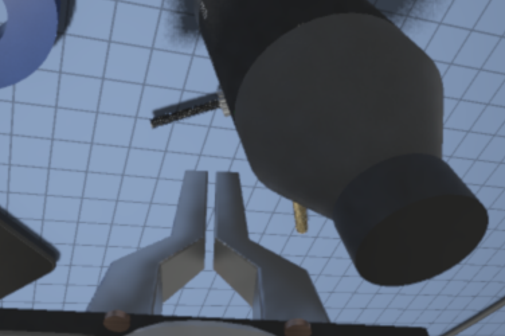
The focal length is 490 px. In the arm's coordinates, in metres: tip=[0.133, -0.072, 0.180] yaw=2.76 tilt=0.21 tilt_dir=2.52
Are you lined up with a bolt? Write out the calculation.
Bolt: at (191, 112)
Where the gripper would land: (174, 45)
Gap right in the image ≈ 0.006 m
Gap up in the image ≈ -0.032 m
Image right, in the arm's axes = (cos(yaw), sin(yaw)) = (cos(2.76), sin(2.76)) = (-0.928, 0.372)
Image up, in the arm's axes = (-sin(yaw), cos(yaw)) = (-0.372, -0.928)
Move = gap right × image right + gap up × image up = 0.006 × (-0.928, 0.372) + (-0.032) × (-0.372, -0.928) = (0.006, 0.032) m
Target = tip + move = (0.133, -0.072) + (0.006, 0.032) = (0.139, -0.040) m
Length of the move = √(0.006² + 0.032²) = 0.033 m
Lined up (within 0.02 m)? 0.033 ≥ 0.02, so no
